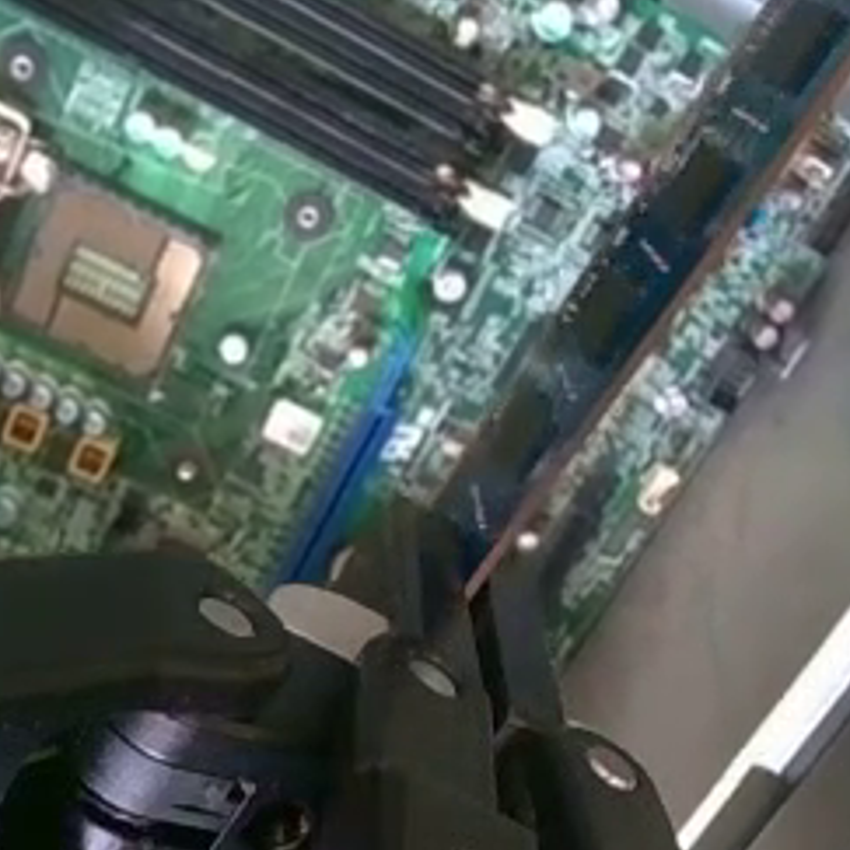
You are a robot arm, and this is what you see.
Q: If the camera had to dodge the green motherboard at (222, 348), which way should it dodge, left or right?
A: right
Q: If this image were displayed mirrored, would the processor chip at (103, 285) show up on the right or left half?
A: right
